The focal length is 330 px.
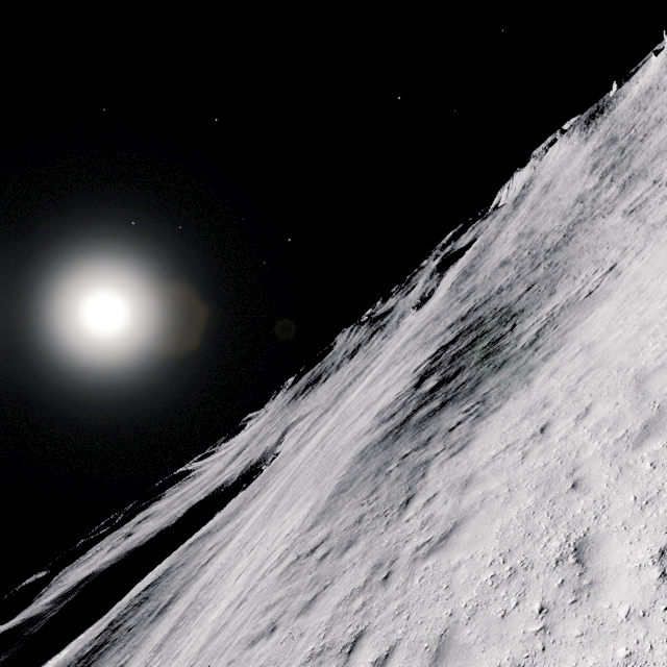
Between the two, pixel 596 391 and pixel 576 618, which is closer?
pixel 576 618

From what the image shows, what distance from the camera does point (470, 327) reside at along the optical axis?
28.7 meters

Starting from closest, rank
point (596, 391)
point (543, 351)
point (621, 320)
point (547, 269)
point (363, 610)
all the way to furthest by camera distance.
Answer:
point (363, 610), point (596, 391), point (621, 320), point (543, 351), point (547, 269)

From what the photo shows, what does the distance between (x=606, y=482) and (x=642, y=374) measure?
295 centimetres

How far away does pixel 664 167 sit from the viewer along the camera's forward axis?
27.4 metres

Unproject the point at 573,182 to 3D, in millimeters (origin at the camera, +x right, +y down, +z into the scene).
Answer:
(39392, -24695, 54688)

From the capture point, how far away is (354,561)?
8508 mm

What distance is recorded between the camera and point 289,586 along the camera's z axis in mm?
10164

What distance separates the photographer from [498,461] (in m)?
7.93

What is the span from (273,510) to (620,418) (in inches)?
1060

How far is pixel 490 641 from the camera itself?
152 inches

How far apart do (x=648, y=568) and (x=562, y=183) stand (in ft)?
259

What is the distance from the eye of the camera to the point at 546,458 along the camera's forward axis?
258 inches

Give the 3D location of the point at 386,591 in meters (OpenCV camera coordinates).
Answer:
(1.02, 5.00, 6.46)

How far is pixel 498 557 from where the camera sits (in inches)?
198

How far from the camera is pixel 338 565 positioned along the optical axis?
29.8 ft

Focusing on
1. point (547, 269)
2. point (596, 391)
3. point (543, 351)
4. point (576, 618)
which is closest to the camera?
point (576, 618)

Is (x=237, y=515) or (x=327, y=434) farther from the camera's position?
(x=237, y=515)

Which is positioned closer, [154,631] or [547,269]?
[547,269]

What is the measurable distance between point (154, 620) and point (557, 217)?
72000mm

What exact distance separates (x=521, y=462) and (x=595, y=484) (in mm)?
2359

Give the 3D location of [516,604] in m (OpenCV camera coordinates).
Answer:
(2.22, 3.30, 4.05)

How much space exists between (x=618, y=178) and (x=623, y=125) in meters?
31.6
